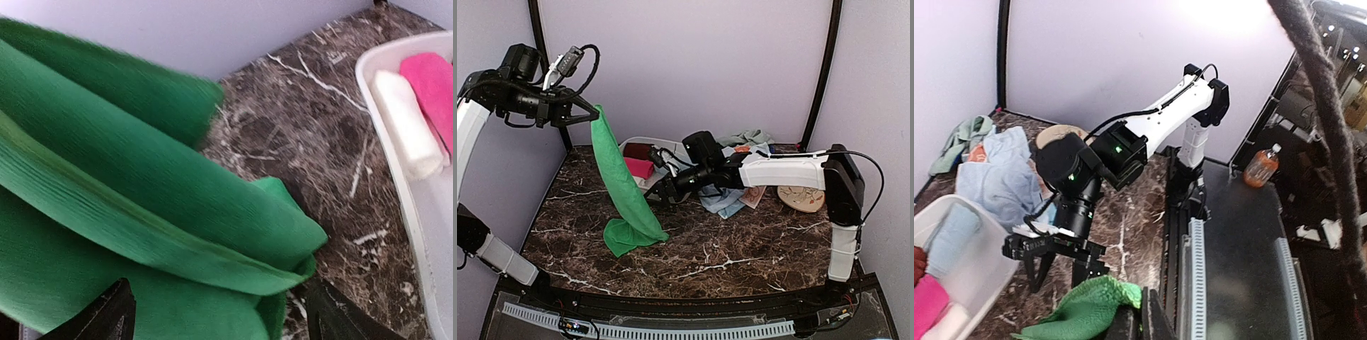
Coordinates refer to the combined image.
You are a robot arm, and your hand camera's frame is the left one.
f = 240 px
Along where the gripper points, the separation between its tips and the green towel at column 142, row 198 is 1.6 centimeters.
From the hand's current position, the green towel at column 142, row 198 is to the left.
